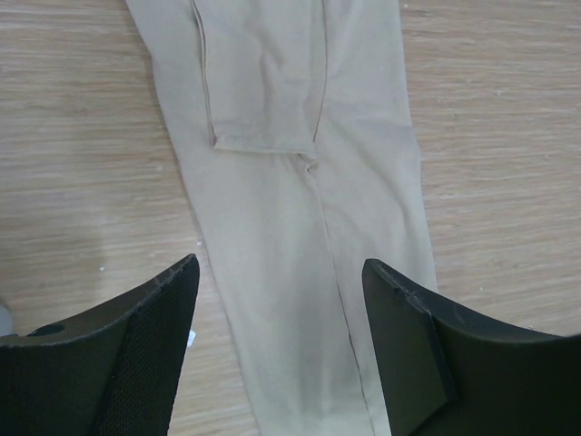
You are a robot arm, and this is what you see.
Of the spot near (263, 82) and the surface at (339, 410), which is a longer way from the camera? Format: JSON
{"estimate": "surface at (339, 410)"}

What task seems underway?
Folding or handling a piece of cloth

Would you say the surface at (346, 416) lies more than 920 mm from where the camera is? Format: JSON
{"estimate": false}

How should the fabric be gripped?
Pinch it gently at an edge or fold and lift slowly so it doesn't bunch up.

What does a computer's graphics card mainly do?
Renders images for display

Determine the distance from the surface at (272, 232) to the spot near (263, 82). (in mm) Format: JSON
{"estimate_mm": 128}

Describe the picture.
A pale piece of folded fabric lies on a light wood-grain surface, with two dark gripper fingers at the bottom of the view.

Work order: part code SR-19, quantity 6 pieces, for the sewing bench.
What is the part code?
SR-19

